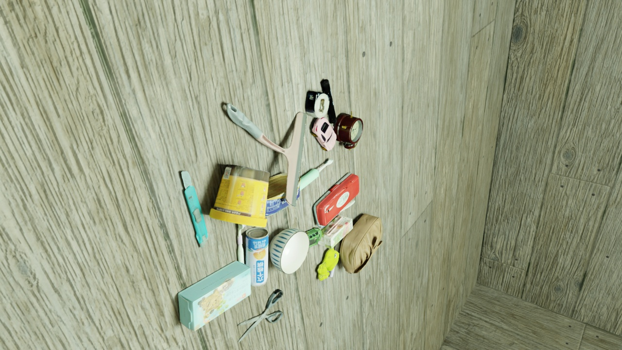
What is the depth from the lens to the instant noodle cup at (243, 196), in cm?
92.6
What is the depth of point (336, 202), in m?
1.30
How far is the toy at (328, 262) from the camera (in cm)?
139.1
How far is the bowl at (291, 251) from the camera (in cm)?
114.6
